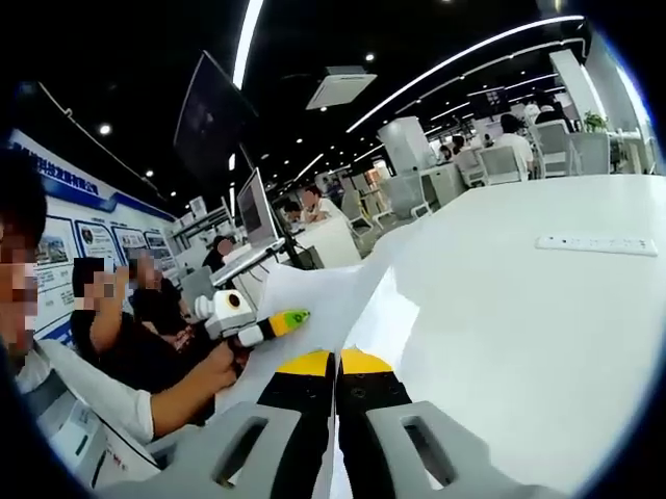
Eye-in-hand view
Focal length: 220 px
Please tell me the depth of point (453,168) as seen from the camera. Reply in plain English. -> About 296 centimeters from the camera.
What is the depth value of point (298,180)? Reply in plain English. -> 555 centimeters or so.
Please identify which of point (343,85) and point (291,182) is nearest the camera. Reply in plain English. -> Pretty sure it's point (343,85).
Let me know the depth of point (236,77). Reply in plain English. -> Depth: 152 centimeters.
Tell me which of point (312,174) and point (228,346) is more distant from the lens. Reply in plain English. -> It's point (312,174).
